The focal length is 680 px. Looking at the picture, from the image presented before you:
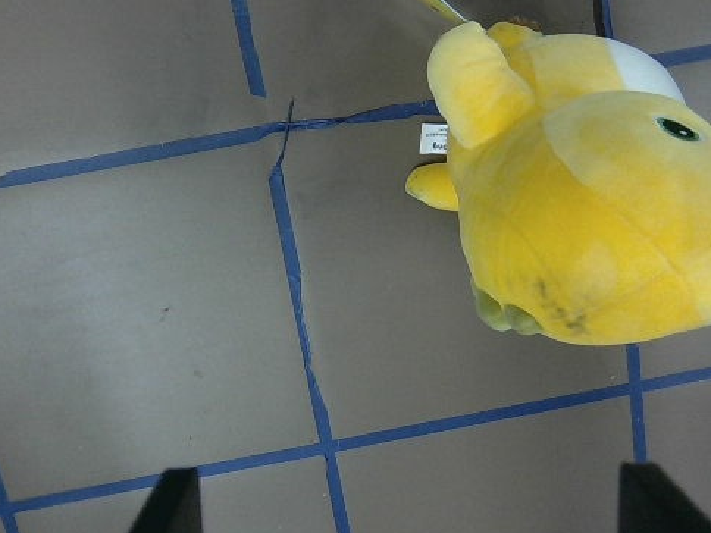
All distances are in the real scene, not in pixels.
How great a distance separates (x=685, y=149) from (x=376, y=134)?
0.24 metres

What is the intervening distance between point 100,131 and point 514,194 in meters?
0.30

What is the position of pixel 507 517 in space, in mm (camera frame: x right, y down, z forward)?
(120, 198, 548)

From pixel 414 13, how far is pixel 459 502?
36.7 centimetres

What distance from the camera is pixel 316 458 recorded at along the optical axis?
523mm

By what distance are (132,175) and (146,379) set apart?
0.15m

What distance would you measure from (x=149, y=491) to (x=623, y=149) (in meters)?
0.42

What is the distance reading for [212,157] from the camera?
1.504ft

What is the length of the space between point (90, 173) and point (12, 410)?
18.5cm

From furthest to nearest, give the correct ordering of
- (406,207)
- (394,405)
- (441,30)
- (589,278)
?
(394,405) → (406,207) → (441,30) → (589,278)

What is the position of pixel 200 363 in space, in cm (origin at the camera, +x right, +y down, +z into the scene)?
(-11.2, 7.0, 49.7)

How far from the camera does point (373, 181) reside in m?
0.47

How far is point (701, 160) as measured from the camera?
0.834ft

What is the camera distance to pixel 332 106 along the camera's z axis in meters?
0.45

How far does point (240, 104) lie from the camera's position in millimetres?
450

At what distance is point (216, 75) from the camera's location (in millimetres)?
444

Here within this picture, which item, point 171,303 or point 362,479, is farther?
point 362,479

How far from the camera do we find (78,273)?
47.4 centimetres

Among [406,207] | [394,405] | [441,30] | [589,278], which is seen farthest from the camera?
[394,405]

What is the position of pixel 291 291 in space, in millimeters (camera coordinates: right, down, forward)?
(-46, 18, 488)

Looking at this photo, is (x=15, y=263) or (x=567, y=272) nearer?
(x=567, y=272)

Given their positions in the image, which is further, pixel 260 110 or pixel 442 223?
pixel 442 223

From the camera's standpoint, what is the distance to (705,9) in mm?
456
